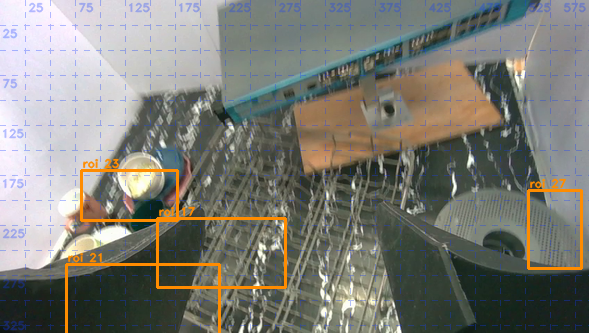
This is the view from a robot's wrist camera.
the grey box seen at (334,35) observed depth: 448 mm
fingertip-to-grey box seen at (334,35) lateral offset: right by 65 mm
